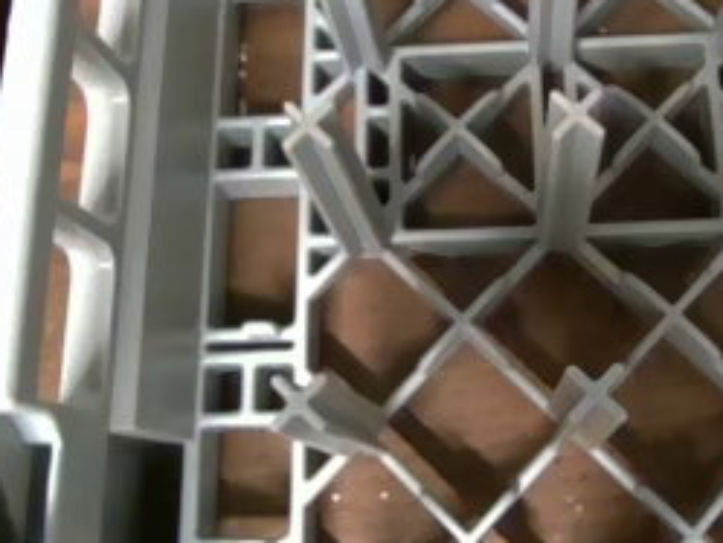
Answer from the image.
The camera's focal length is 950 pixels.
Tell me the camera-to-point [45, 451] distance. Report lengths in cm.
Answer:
19.9
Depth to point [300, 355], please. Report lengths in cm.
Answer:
26.1
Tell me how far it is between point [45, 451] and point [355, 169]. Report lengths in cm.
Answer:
8.7
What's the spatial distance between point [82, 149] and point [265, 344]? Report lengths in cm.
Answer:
7.0
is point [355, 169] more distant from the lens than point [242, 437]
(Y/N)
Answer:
N
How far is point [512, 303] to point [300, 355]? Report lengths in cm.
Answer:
6.1
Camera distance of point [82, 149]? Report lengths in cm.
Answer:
23.7
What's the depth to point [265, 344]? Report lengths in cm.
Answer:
26.4
